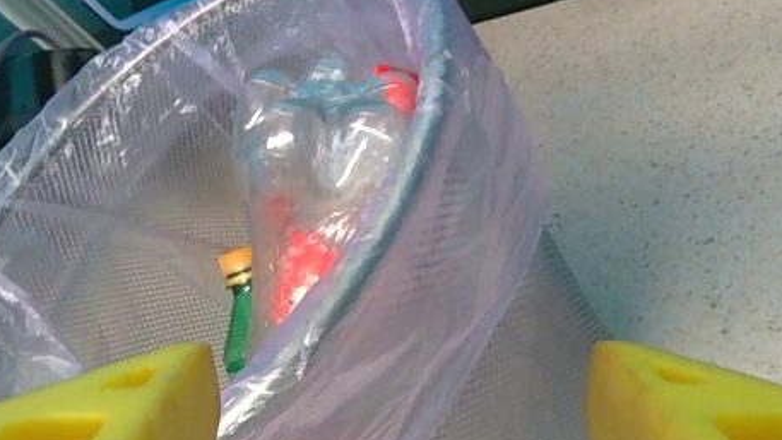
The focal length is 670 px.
Does the hand's line of travel pass the bin at (406, 387) at a distance of 2 inches or less? Answer in JSON.
=> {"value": false}
How far should the end effector advance along its axis to be level with the bin at (406, 387) in inches? Answer in JSON.
=> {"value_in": 2.6}
